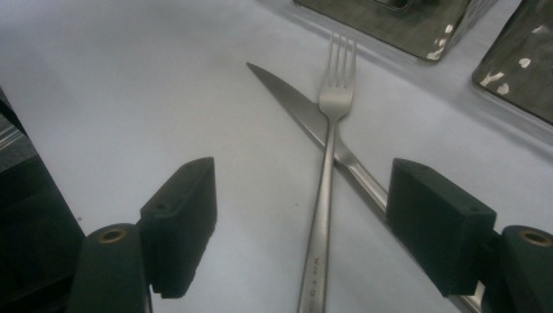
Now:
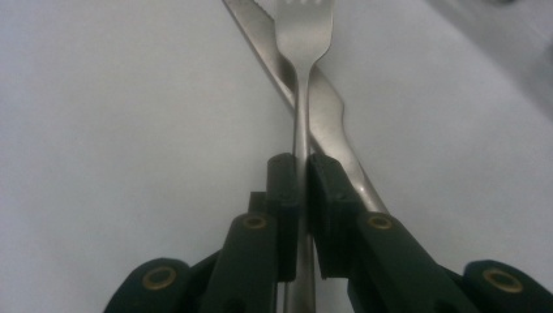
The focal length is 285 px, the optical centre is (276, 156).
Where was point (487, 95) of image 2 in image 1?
[433, 113]
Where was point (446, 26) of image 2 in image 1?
[398, 79]
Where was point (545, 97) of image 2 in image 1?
[471, 110]
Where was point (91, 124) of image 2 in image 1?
[178, 149]
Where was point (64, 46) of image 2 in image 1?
[163, 109]
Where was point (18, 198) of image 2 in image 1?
[128, 196]
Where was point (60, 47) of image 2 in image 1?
[161, 110]
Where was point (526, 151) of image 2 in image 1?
[468, 142]
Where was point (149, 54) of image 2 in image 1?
[214, 109]
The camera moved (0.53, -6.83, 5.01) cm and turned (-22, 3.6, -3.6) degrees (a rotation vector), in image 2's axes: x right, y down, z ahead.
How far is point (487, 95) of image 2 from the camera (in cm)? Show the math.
Same point in image 1: (433, 113)
Lens distortion: small
Without the rotation = (433, 113) rotated by (22, -3.6, 3.6) degrees = (436, 3)
Parallax in y = 3 - 95 = -92 px
Pixels from centre = 3 - 156 = -153 px
Depth = (focal length · move down - pixels from centre · move ahead) / parallax = (285 · (-6.83) - (-153) · 5.01) / (-92) = (-1946.55 - (-766.53)) / (-92) = -1180.02 / (-92) = 12.8 cm
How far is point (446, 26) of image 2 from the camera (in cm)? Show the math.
Same point in image 1: (398, 79)
Lens distortion: small
Without the rotation = (398, 79) rotated by (22, -3.6, 3.6) degrees = (408, -45)
Parallax in y = -45 - 26 = -71 px
Pixels from centre = -45 - 156 = -201 px
Depth = (focal length · move down - pixels from centre · move ahead) / parallax = (285 · (-6.83) - (-201) · 5.01) / (-71) = (-1946.55 - (-1007.01)) / (-71) = -939.54 / (-71) = 13.2 cm
